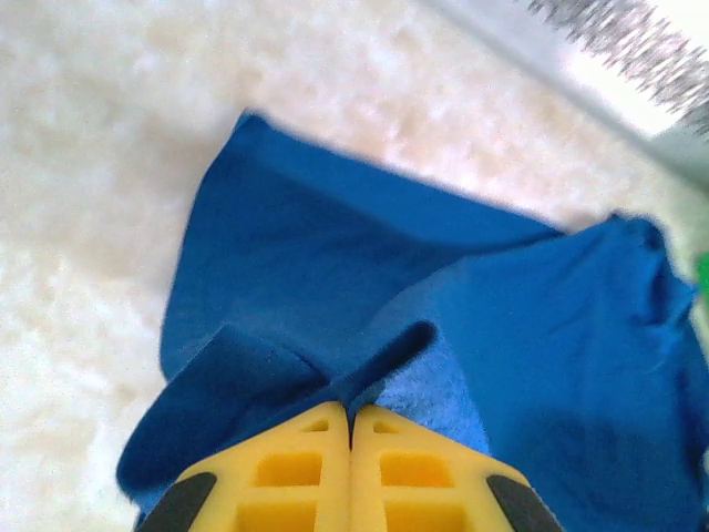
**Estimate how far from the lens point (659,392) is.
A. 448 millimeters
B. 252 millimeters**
A

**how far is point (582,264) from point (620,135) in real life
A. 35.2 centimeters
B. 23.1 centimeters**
B

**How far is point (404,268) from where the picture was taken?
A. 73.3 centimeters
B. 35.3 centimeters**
B

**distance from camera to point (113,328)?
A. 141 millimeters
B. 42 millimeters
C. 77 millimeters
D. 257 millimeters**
D

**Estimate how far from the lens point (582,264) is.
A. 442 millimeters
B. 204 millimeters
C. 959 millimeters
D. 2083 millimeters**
A

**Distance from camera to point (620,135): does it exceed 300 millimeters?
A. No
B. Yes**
B

